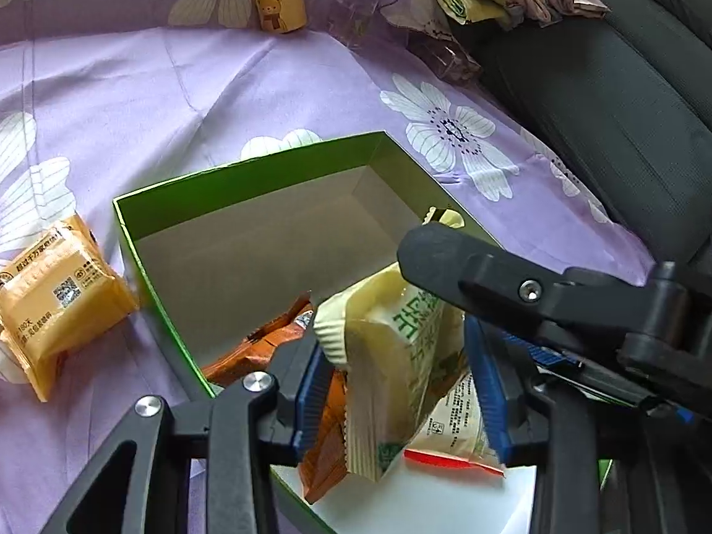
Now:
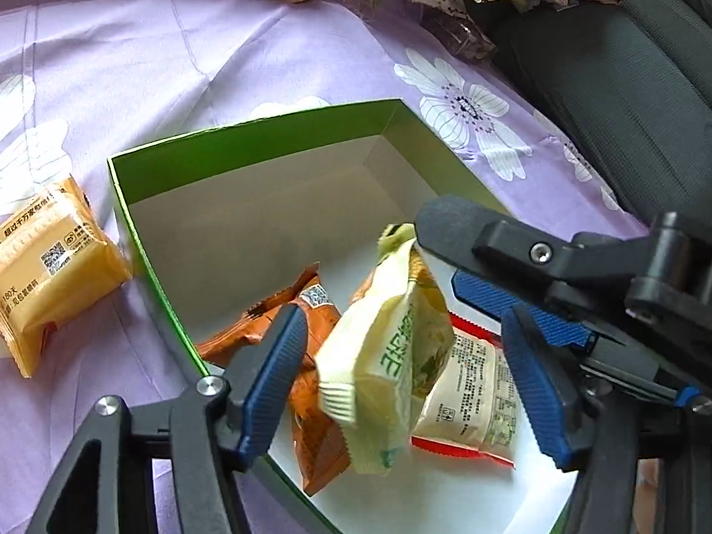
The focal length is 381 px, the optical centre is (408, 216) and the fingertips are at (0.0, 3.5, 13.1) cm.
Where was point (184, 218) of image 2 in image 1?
[185, 252]
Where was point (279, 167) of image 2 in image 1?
[272, 200]
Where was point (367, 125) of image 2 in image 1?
[354, 157]
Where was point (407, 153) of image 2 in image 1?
[393, 183]
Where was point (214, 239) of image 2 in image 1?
[214, 270]
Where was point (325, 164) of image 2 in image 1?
[315, 196]
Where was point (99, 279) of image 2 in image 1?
[108, 311]
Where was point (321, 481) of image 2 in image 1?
[321, 489]
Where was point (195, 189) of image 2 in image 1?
[194, 224]
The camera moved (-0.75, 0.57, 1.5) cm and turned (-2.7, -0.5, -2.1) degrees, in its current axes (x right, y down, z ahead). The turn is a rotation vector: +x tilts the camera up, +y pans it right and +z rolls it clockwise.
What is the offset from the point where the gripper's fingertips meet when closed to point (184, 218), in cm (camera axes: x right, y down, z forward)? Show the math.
In image 1: (185, 252)
Lens distortion: too large to triangulate
Depth ≈ 18.9 cm
Right of the camera ≈ -12.7 cm
Down from the camera ≈ 0.2 cm
Offset = (right, down, depth) - fingertips = (-12.7, 0.2, 18.9) - (0.0, 3.5, 13.1) = (-12.7, -3.3, 5.8) cm
Is that point where the fingertips would close? no
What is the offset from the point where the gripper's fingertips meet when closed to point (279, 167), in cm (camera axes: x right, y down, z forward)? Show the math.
In image 1: (272, 200)
Lens distortion: too large to triangulate
Depth ≈ 22.6 cm
Right of the camera ≈ -8.1 cm
Down from the camera ≈ -3.0 cm
Offset = (right, down, depth) - fingertips = (-8.1, -3.0, 22.6) - (0.0, 3.5, 13.1) = (-8.1, -6.5, 9.5) cm
Is that point where the fingertips would close? no
